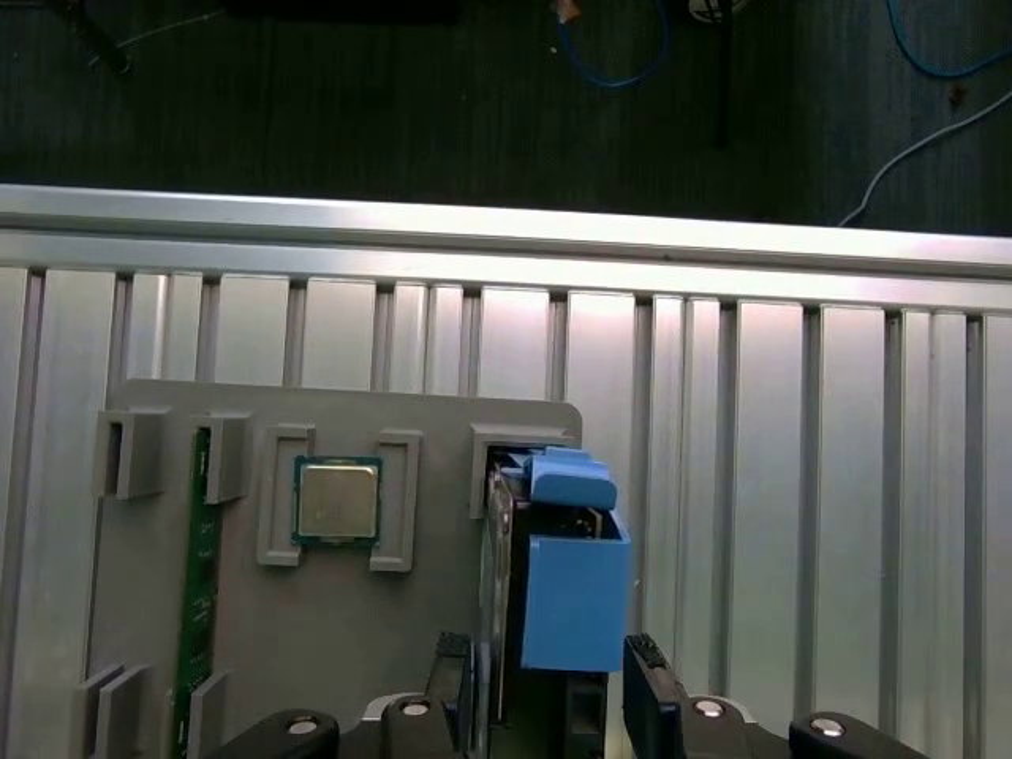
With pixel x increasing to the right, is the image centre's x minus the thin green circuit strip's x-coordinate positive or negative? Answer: Positive.
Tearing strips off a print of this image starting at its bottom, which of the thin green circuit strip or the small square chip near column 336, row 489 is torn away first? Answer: The thin green circuit strip.
